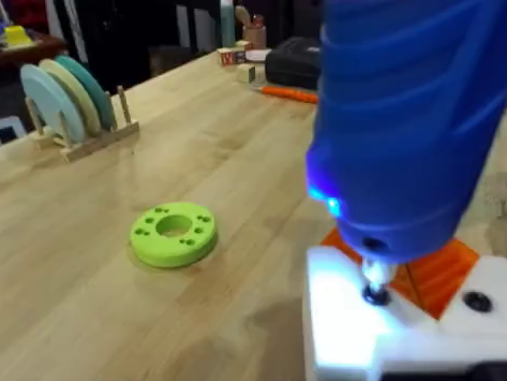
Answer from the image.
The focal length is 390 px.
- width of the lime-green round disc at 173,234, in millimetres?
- I'd estimate 84 millimetres.
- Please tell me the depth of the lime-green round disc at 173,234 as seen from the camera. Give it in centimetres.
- Depth: 42.6 centimetres.
